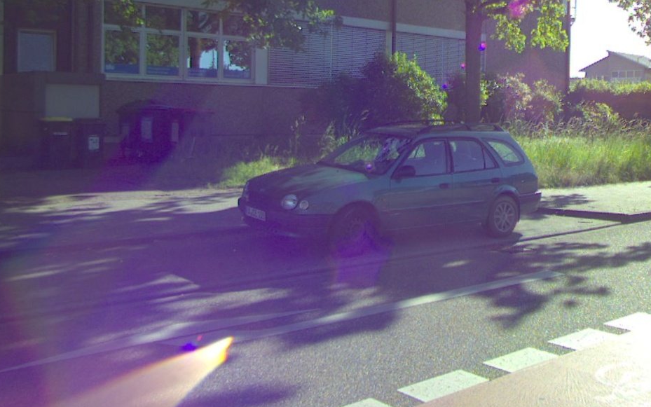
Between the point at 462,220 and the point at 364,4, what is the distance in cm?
1655

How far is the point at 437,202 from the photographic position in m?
8.43

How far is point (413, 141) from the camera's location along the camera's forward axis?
8.43 metres

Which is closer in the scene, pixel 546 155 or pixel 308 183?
pixel 308 183

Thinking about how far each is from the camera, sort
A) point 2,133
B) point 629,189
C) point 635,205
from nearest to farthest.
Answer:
1. point 635,205
2. point 629,189
3. point 2,133

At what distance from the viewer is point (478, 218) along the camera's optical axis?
9002 millimetres

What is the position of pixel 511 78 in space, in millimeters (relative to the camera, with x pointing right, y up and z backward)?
(6746, 4333, -24413)

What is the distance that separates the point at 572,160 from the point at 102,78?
1248 centimetres

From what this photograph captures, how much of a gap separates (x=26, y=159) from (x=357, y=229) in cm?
994

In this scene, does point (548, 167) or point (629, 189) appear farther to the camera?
point (548, 167)

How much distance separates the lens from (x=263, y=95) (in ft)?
72.5

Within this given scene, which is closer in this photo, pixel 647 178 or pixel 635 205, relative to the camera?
pixel 635 205

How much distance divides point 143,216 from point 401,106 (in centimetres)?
927

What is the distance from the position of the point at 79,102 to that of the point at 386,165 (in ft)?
32.2

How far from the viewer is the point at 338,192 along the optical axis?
302 inches

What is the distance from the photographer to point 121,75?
19.8 meters

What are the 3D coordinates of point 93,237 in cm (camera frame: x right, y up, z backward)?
(-258, -34, -828)

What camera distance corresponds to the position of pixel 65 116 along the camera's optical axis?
14992mm

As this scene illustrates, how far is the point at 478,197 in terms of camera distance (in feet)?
29.2

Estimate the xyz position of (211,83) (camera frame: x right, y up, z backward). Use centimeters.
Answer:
(-338, 349, -2102)

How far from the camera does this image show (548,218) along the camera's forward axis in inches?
411

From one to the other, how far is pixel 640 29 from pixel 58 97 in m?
14.8

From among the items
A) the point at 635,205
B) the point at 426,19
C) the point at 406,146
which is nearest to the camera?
the point at 406,146
